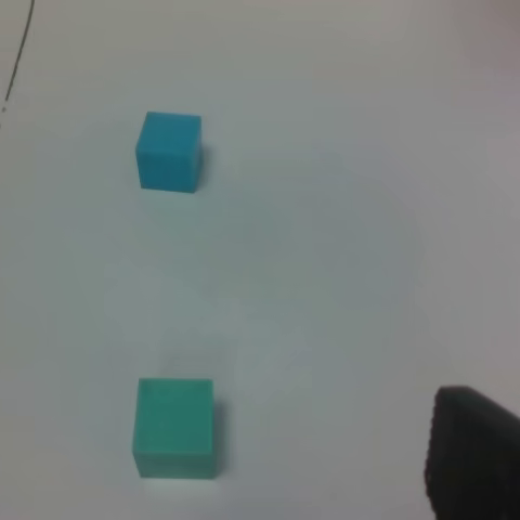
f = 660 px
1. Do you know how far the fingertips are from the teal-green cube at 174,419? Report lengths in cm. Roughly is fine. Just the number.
20
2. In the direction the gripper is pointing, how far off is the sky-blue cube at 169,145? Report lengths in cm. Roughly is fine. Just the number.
33
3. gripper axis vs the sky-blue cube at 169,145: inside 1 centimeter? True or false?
False
